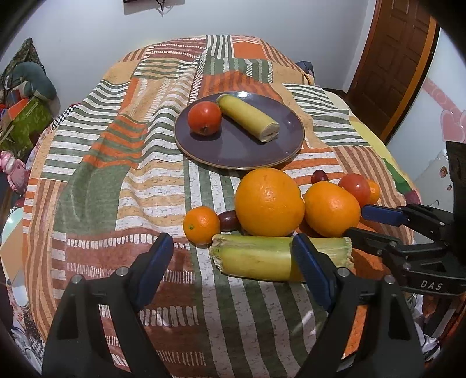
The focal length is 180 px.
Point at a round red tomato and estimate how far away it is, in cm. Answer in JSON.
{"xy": [204, 116], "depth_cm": 22.0}
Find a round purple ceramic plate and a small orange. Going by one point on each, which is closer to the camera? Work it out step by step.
Round purple ceramic plate: at (232, 149), depth ≈ 23.6 cm
Small orange: at (201, 223), depth ≈ 14.6 cm
Comparison: 14.6 < 23.6
Closer: small orange
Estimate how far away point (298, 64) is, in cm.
118.5
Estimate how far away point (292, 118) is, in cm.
26.6
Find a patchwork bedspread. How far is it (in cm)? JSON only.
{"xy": [112, 181], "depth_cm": 18.4}
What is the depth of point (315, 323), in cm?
9.8
